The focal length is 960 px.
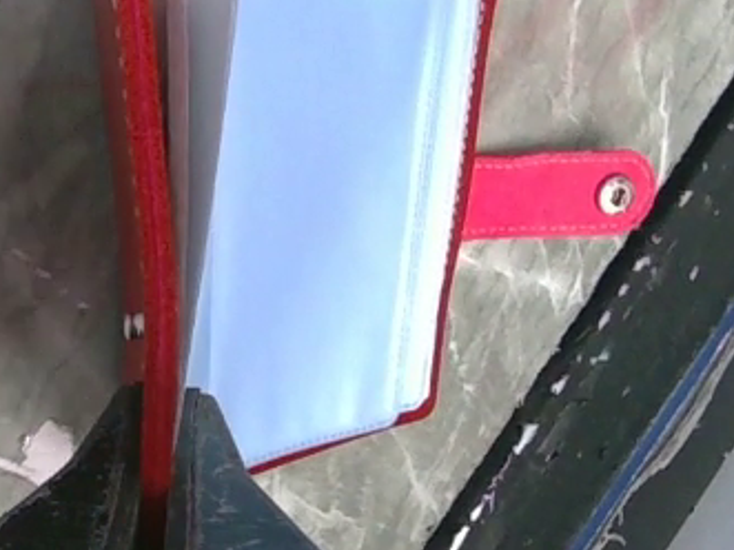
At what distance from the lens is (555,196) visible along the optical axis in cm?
24.5

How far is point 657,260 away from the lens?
296 mm

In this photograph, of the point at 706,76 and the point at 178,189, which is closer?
the point at 178,189

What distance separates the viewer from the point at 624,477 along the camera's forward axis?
1.077 ft

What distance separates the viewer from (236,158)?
0.17 m

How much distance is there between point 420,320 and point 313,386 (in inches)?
1.21

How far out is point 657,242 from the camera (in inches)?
11.52

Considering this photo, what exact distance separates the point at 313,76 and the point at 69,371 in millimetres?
72

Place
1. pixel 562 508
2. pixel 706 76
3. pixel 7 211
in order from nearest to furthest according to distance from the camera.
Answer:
pixel 7 211
pixel 706 76
pixel 562 508

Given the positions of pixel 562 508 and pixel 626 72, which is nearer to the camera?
pixel 626 72

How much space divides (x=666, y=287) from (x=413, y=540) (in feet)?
0.35

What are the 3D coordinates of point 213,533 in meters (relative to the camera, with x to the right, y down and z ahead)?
(-0.014, 0.024, 0.087)

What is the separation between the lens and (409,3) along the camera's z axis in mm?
185

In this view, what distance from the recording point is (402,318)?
0.697ft

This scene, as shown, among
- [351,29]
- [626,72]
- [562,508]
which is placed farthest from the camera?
[562,508]

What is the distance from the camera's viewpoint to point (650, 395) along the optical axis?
12.63 inches

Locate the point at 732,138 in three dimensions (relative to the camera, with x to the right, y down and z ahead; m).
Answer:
(0.104, -0.039, 0.296)

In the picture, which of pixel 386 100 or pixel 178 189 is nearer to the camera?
pixel 178 189

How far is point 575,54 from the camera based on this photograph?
0.24 meters

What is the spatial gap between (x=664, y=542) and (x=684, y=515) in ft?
0.04

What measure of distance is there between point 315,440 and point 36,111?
0.09 metres

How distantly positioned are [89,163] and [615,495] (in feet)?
0.75

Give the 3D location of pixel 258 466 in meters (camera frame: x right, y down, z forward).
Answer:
(-0.024, 0.042, 0.208)
